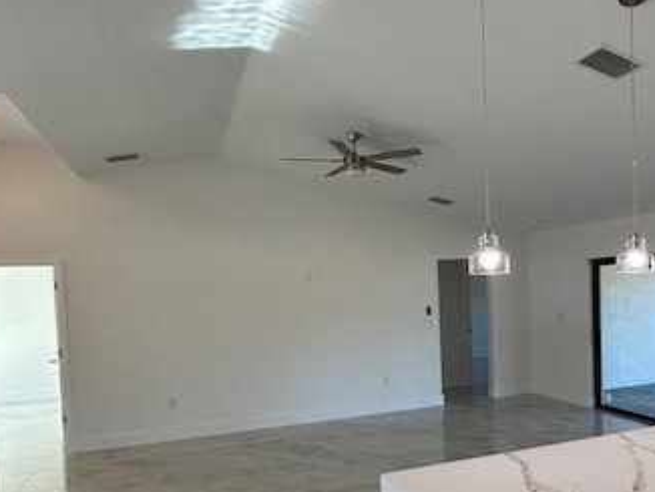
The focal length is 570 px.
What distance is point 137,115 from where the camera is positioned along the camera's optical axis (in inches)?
184

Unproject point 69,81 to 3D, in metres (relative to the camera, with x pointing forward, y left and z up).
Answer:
(3.74, 1.51, 0.95)

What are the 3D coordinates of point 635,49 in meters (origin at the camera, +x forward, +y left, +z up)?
(2.92, -1.62, 1.01)

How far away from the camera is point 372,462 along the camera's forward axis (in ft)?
16.4

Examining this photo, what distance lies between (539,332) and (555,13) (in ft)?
18.7

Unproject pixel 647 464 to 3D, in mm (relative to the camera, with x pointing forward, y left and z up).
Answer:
(2006, -1257, -857)

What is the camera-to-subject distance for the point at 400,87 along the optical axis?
12.9 feet

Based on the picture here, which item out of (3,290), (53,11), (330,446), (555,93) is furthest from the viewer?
(3,290)

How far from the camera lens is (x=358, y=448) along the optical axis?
18.0ft

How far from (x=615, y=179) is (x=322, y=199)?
3373 millimetres

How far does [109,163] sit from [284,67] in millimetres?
2816

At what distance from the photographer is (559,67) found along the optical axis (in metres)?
3.26

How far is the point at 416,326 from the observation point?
727cm

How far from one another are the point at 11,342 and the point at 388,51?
8263 millimetres

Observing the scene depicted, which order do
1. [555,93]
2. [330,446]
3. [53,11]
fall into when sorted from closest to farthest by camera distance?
1. [53,11]
2. [555,93]
3. [330,446]

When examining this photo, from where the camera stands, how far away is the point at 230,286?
662cm

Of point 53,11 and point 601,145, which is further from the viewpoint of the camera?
point 601,145

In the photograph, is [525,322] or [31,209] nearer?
[31,209]

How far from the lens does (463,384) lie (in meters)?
8.72

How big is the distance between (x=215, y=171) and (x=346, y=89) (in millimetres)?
2897

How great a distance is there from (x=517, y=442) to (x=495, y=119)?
3195 mm

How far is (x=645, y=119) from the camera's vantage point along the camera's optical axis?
3.66m

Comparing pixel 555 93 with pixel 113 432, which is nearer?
pixel 555 93
